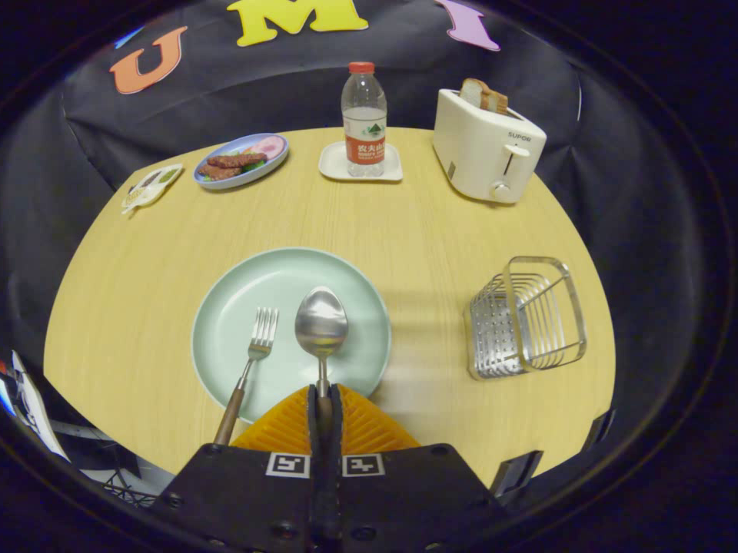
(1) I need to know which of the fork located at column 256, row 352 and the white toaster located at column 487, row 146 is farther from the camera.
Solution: the white toaster
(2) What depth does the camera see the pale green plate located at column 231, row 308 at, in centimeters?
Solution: 23.4 cm
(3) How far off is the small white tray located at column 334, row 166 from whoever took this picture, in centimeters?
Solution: 38.5 cm
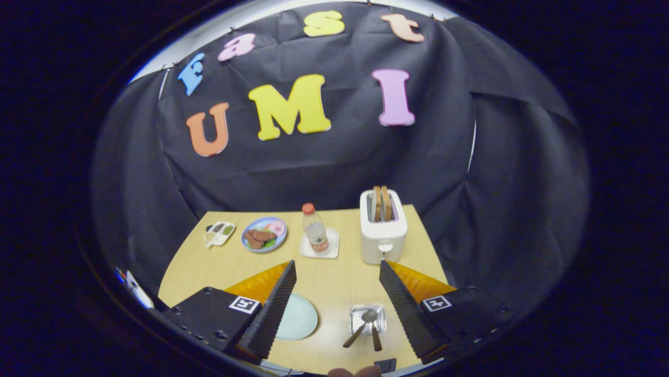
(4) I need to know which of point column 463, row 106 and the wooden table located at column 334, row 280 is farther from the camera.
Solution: point column 463, row 106
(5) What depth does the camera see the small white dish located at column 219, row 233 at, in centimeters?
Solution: 59.8 cm
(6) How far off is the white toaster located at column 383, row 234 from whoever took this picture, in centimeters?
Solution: 38.2 cm
